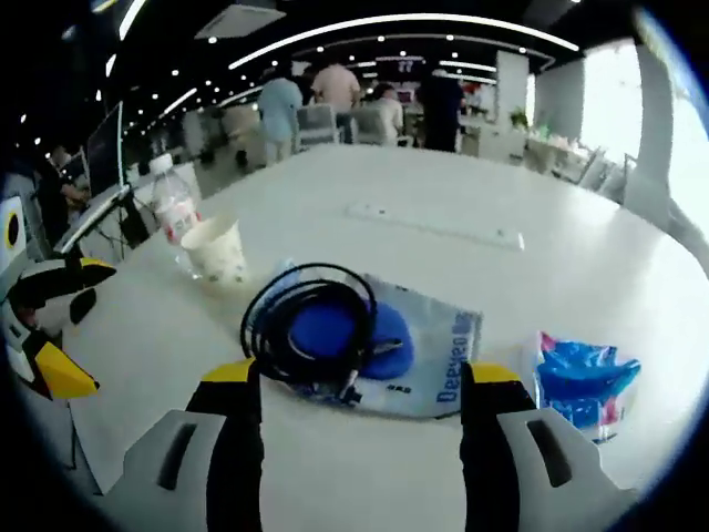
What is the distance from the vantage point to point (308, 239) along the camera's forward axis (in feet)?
1.089

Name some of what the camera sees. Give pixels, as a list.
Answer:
- black cable coil (305, 327)

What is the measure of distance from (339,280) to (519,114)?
140.06 inches

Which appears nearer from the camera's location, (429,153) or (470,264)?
(470,264)

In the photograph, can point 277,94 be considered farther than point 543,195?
Yes

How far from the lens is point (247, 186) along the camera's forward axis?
0.577m

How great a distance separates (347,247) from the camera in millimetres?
311

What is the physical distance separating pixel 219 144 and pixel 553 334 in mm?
5802

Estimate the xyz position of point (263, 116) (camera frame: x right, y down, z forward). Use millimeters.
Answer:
(-1049, -1580, 2054)

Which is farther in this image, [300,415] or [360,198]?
[360,198]

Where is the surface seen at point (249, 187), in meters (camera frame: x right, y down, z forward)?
(-0.298, -0.201, 0.569)

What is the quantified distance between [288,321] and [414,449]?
0.486 feet

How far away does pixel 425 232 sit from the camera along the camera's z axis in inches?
13.01

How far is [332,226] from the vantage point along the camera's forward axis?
357 millimetres

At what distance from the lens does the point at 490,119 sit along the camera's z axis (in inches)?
156.54

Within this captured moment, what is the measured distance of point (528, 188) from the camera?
48.8 cm

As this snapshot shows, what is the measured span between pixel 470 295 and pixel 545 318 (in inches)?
3.73

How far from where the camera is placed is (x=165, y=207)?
205 millimetres
